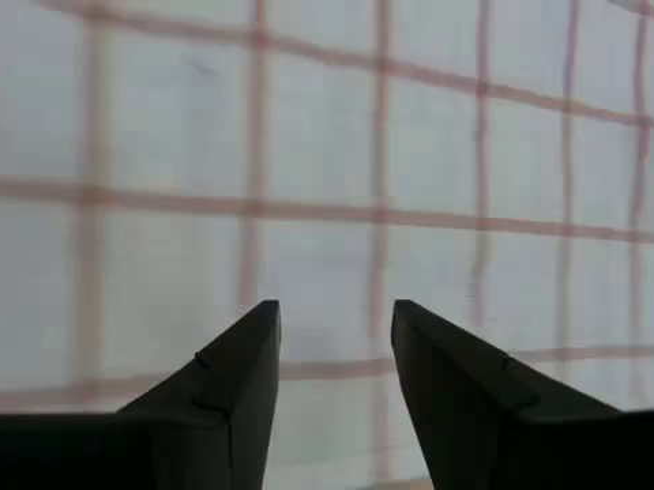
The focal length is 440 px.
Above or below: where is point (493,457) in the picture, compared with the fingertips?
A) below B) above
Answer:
A)
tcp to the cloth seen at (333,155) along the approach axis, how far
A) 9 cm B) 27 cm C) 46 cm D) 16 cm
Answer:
A)
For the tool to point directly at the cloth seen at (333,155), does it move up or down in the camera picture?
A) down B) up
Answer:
B)
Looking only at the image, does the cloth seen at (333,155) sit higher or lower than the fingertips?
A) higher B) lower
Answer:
A)
